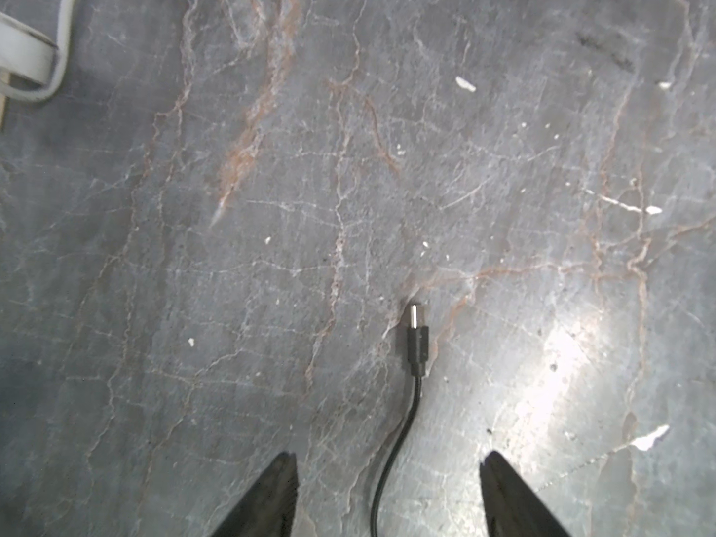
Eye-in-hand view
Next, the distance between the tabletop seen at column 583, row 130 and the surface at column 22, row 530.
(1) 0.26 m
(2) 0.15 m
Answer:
(1) 0.26 m
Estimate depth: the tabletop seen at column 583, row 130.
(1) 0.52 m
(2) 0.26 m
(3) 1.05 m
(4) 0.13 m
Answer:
(4) 0.13 m
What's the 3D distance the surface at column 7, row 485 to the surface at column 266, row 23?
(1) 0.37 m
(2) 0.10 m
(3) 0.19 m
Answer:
(3) 0.19 m
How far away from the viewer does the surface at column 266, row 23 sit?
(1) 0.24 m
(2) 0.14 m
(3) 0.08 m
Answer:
(2) 0.14 m
